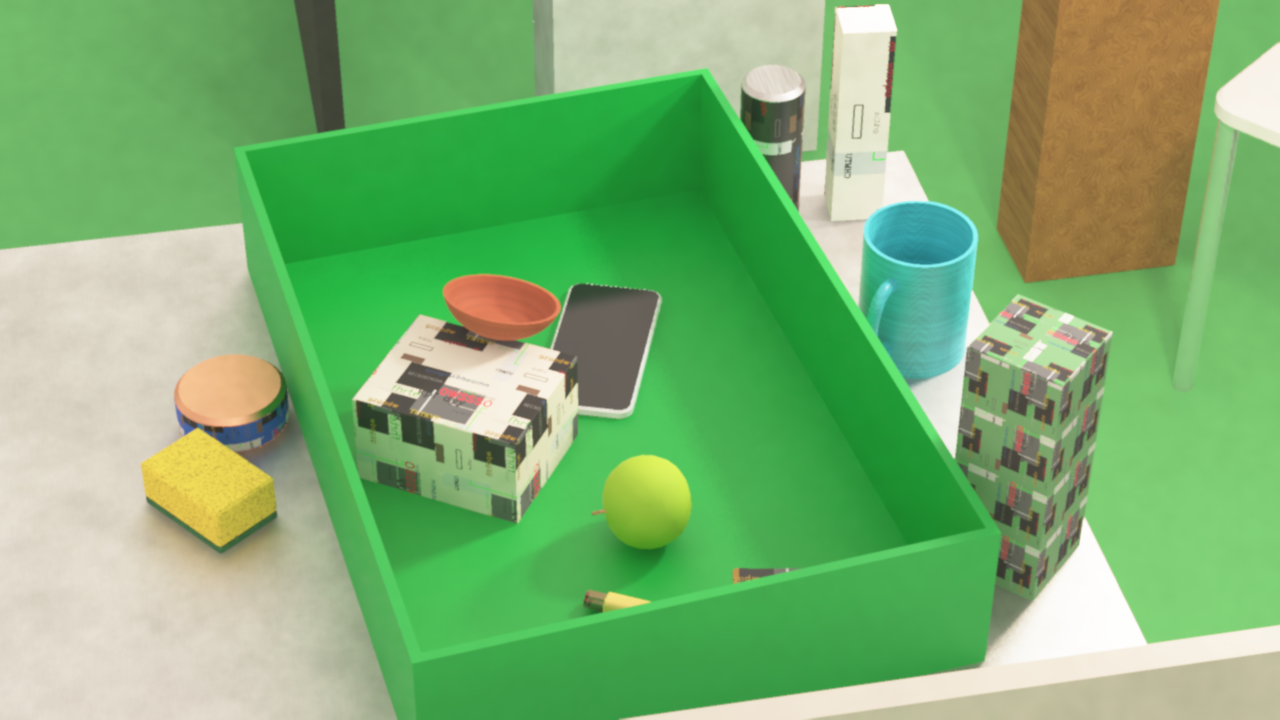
measured depth of the phone @ x=607, y=344 = 2.01 metres
camera depth of the mug @ x=914, y=294 = 1.95 metres
Euclidean distance the box @ x=466, y=418 to the mug @ x=914, y=294 = 0.37 metres
pixel x=878, y=342 z-depth = 1.84 metres
